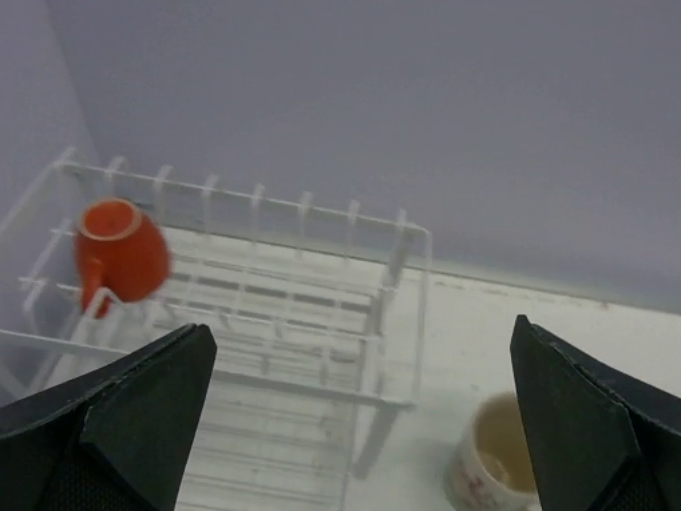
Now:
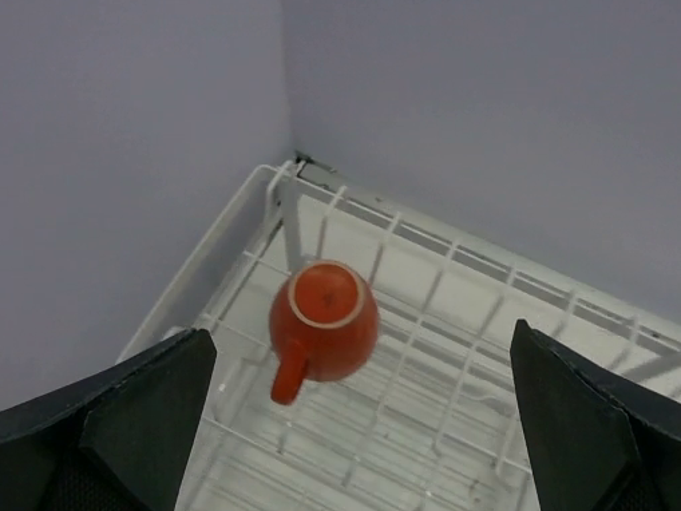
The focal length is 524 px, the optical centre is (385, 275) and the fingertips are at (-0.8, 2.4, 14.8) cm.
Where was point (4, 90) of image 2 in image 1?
out of view
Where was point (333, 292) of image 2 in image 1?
[114, 214]
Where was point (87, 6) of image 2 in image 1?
out of view
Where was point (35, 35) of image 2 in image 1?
out of view
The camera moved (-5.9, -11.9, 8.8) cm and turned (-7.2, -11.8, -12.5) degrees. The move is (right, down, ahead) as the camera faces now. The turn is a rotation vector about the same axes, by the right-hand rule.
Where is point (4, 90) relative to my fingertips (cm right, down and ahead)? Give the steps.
In image 1: out of view, so can't triangulate
Depth ≈ 23.8 cm
Right of the camera ≈ -17.6 cm
Down from the camera ≈ -8.6 cm
From the fingertips = (right, down, depth) − fingertips = (-17.6, -8.6, 23.8) − (-0.8, 2.4, 14.8) = (-16.8, -11.0, 9.0) cm
Between the fingers? no
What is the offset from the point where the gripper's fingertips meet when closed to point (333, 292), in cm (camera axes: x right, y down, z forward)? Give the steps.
In image 1: (114, 214)
Lens distortion: small
Corrected for the turn = (114, 214) rotated by (7.2, 11.8, 12.5) degrees = (258, 110)
Disparity in y = 110 − 292 = -182 px
Pixels from centre = 110 − 275 = -165 px
Depth = (focal length × move down − pixels from centre × move ahead) / disparity = (524 × (-11.9) − (-165) × 8.8) / (-182) = (-6235.6 − (-1452)) / (-182) = -4783.6 / (-182) = 26.3 cm
Right of the camera = (x − centre x) × depth / focal length = (333 − 385) × 26.3 / 524 = -2.6 cm
Down from the camera = (y − centre y) × depth / focal length = (292 − 275) × 26.3 / 524 = 0.9 cm
From the fingertips = (right, down, depth) − fingertips = (-2.6, 0.9, 26.3) − (-0.8, 2.4, 14.8) = (-1.8, -1.5, 11.5) cm
Between the fingers? no
